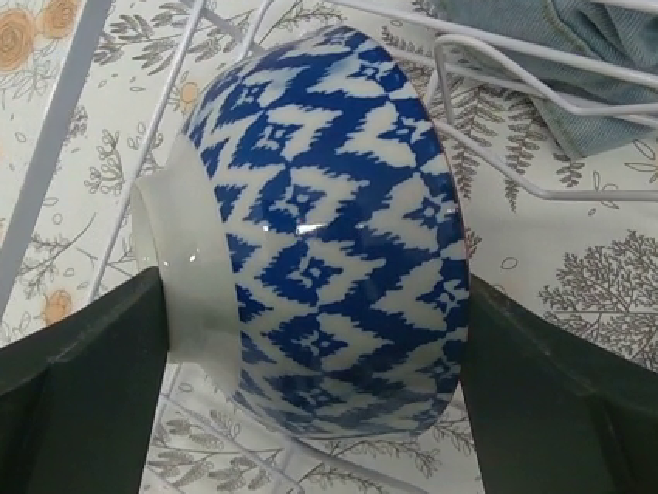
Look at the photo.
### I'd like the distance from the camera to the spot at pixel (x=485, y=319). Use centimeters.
12.2 cm or so.

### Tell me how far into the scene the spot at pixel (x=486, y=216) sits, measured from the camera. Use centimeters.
Around 24.0 cm.

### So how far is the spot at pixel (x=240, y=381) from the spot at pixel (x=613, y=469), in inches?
That's roughly 3.2 in.

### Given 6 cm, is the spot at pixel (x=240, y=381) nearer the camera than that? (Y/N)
N

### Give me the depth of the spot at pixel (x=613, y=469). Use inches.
It's 2.8 in away.

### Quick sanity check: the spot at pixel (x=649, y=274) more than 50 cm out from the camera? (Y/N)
N

